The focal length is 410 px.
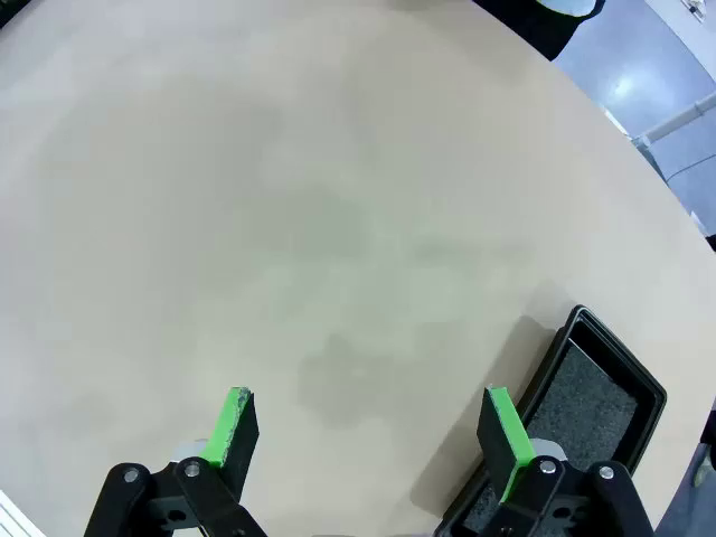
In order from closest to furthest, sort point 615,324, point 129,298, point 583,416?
point 129,298, point 583,416, point 615,324

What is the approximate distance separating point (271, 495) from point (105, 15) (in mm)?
412

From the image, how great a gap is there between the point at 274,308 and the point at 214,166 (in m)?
0.104

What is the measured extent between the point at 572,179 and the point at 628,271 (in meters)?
0.093

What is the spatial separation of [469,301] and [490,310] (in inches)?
0.68

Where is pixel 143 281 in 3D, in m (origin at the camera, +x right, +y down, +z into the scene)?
(-0.138, 0.002, 0.233)

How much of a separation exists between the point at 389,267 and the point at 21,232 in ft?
0.895

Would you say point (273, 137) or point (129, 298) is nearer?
point (129, 298)

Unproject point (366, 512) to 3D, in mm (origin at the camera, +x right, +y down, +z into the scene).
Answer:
(5, 154, 233)

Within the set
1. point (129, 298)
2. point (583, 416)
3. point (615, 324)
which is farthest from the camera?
point (615, 324)

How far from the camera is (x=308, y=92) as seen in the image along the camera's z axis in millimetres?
269

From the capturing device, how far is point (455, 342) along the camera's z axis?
0.850 ft

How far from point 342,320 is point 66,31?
14.15 inches

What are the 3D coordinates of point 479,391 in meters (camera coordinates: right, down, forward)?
(0.081, 0.077, 0.257)

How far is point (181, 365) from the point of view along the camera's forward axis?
0.230m

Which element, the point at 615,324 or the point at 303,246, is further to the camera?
the point at 615,324

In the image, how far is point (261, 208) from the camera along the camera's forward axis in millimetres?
252

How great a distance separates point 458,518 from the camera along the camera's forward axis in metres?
0.220

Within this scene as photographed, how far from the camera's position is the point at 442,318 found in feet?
0.853

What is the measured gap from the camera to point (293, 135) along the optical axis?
262 millimetres

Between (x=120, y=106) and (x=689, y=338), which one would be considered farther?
(x=689, y=338)

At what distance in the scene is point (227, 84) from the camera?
261mm

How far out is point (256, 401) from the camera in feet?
0.769
